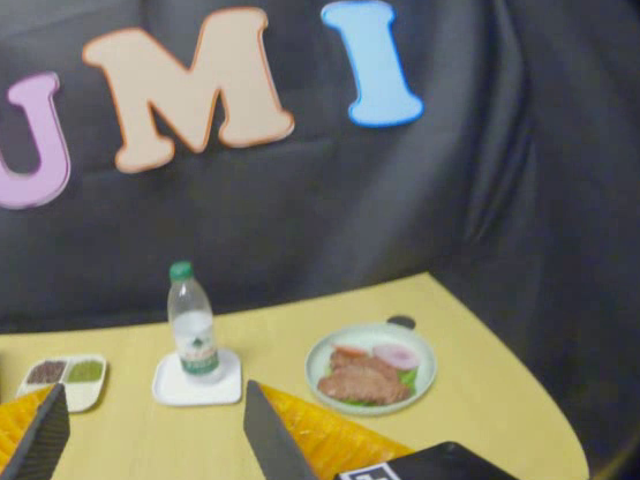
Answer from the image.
Question: Pixel (117, 256) farther than the table at pixel (134, 465) by (centimetres)? Roughly is fine.
Answer: 33

Question: For this image, determine the depth of pixel (68, 91). Measure in centimetres. Roughly is fine.
Answer: 54

Question: Pixel (145, 400) or pixel (126, 95), farther from camera?
Answer: pixel (126, 95)

Question: Which is closer to the camera if you compare pixel (130, 46) and pixel (429, 62)?
Answer: pixel (130, 46)

Question: camera to pixel (53, 190) distance pls
Measure in centimetres. Roughly is fine.
Answer: 60

Question: Find the real distance, not the image one, between the table at pixel (134, 465) and pixel (53, 190). Measure in centimetres. Roughly is fine.
Answer: 60

